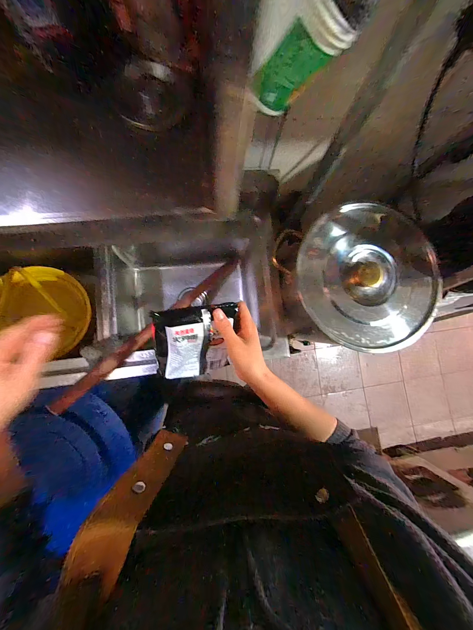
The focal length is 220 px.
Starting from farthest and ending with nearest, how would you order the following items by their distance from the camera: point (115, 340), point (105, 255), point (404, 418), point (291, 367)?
point (404, 418)
point (291, 367)
point (105, 255)
point (115, 340)

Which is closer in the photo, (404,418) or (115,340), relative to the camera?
(115,340)

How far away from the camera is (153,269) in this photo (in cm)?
82.9

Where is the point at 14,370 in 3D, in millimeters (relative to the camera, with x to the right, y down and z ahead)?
(-278, 70, 281)

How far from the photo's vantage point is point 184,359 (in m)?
0.375

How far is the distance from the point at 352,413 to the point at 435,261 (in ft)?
4.505

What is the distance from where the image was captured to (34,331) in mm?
299

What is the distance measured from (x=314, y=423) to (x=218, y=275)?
0.639m

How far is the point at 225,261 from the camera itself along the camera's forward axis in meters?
0.855

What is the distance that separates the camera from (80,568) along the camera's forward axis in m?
0.153

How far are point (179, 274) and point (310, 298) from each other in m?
0.532

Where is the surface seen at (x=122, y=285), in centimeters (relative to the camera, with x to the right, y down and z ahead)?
(-40.7, -10.4, 79.4)

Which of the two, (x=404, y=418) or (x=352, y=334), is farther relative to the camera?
(x=404, y=418)

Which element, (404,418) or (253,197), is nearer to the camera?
(253,197)

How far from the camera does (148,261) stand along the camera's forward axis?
818 millimetres

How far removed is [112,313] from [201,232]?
1.356 feet

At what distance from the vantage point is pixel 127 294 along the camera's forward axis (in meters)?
0.806

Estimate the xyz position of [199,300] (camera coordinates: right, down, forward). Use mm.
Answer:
(-143, -55, 867)

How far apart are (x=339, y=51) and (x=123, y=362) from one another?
699mm

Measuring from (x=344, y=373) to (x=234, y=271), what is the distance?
1.242 meters

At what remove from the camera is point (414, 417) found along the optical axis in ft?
5.738

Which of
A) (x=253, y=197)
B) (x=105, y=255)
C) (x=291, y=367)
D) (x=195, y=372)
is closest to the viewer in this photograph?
(x=195, y=372)

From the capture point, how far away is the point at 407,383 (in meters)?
1.734
